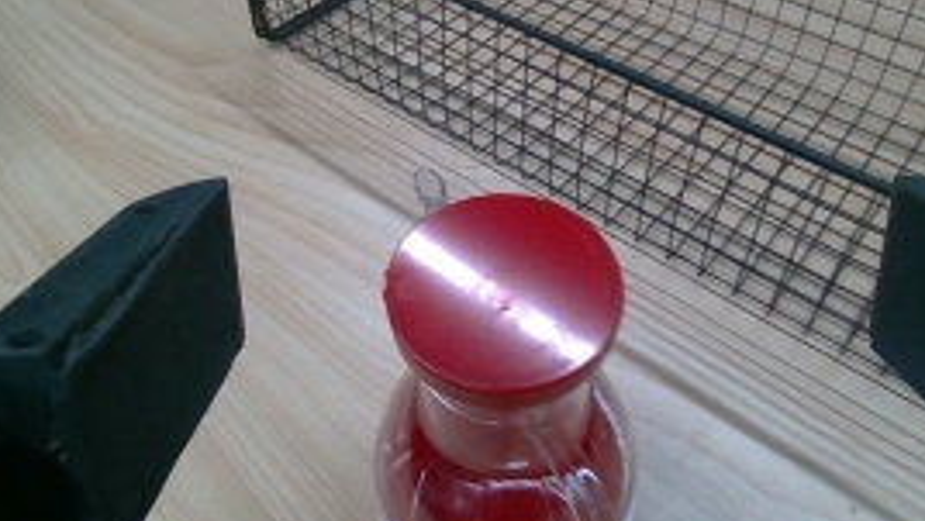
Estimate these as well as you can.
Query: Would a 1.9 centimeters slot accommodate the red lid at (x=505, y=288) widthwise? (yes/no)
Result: No.
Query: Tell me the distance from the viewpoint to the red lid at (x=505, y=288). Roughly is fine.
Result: 13 centimeters.
